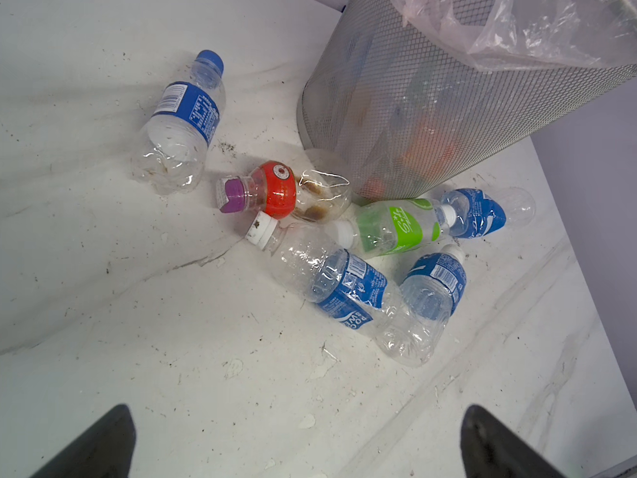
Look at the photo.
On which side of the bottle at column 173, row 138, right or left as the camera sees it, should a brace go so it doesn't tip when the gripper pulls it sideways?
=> Right
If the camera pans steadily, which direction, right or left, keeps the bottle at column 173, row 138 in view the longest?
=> Left
